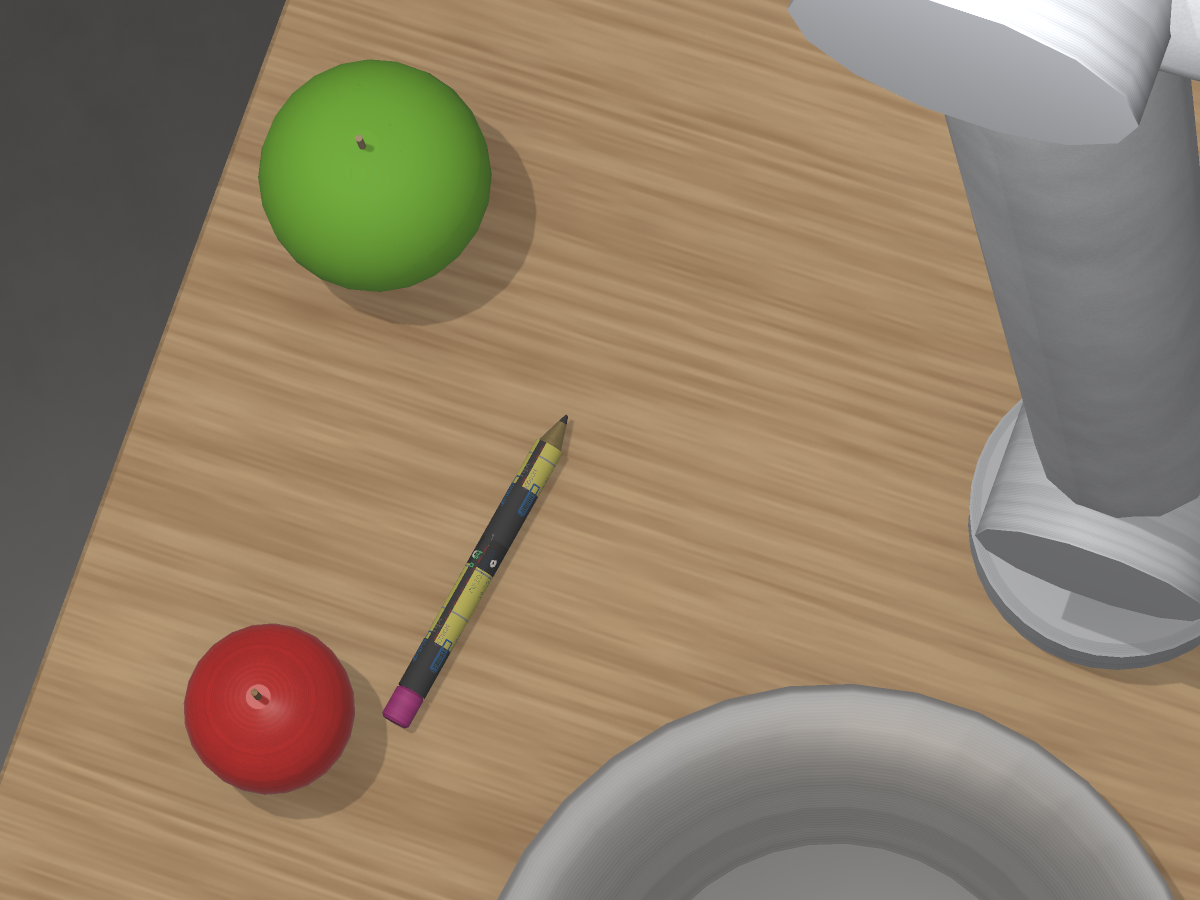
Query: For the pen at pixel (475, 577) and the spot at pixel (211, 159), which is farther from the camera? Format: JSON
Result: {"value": "spot at pixel (211, 159)"}
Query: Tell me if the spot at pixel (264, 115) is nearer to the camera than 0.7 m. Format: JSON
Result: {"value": false}
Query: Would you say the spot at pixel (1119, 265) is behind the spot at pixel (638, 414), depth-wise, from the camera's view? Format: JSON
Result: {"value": false}
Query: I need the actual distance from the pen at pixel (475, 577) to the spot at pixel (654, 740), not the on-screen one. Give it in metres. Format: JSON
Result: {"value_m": 0.09}
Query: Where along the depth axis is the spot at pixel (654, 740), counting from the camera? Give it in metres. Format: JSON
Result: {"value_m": 1.52}
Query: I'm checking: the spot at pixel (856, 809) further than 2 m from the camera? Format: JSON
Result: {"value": false}
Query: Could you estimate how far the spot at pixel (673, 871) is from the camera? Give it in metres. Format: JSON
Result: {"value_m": 1.52}
